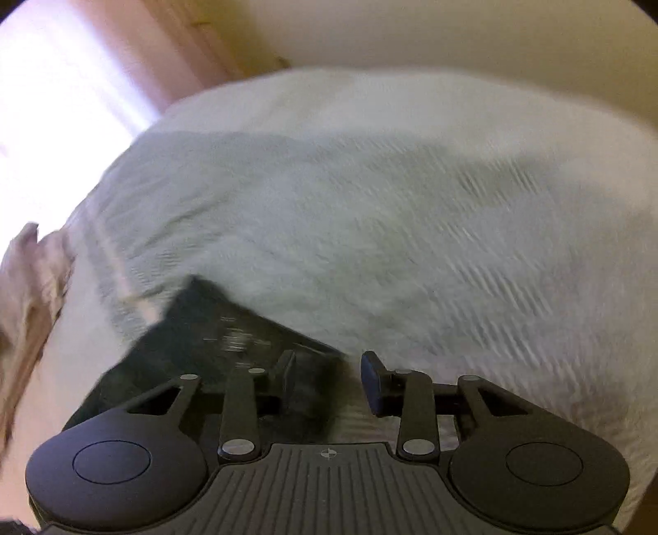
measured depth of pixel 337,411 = 6.4 inches.
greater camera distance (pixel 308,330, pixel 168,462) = Pixel 308,330.
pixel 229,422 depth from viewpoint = 2.6 inches.
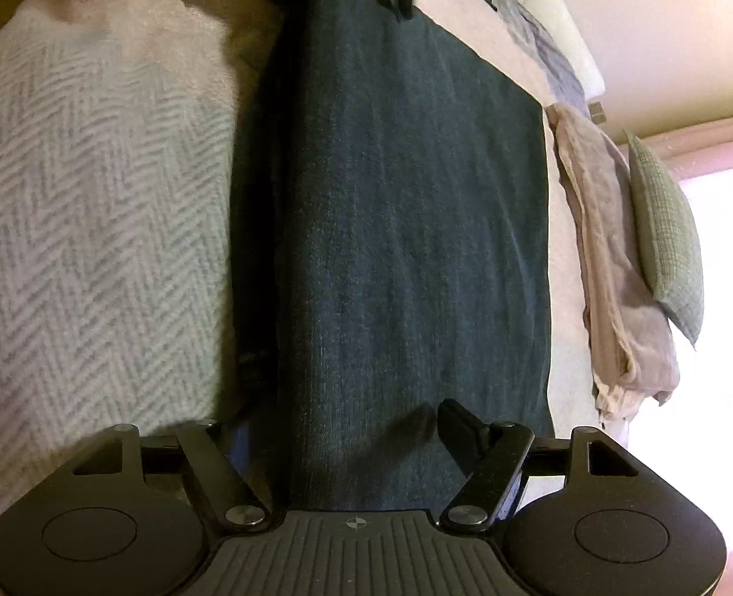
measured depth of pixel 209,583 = 1.4 inches.
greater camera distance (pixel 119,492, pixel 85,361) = Pixel 85,361.
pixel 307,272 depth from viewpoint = 4.1 inches.
